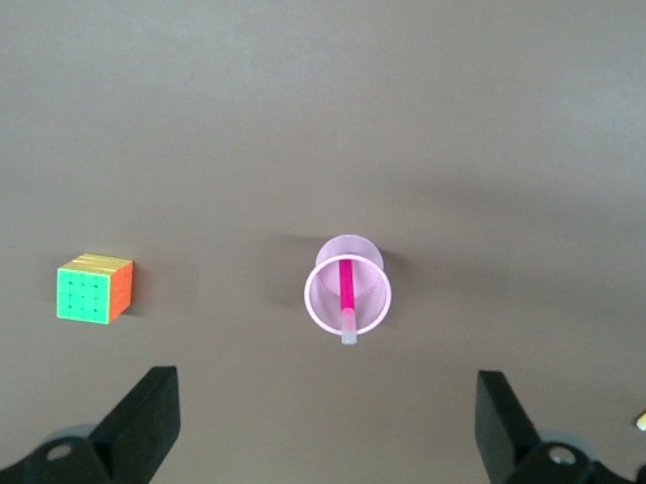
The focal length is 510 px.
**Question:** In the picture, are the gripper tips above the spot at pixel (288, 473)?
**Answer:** yes

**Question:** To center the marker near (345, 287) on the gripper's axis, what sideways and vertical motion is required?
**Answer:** 0.7cm left / 5.6cm down

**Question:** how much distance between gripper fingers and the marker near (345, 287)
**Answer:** 39.1cm

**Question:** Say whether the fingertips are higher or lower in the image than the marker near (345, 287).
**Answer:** lower

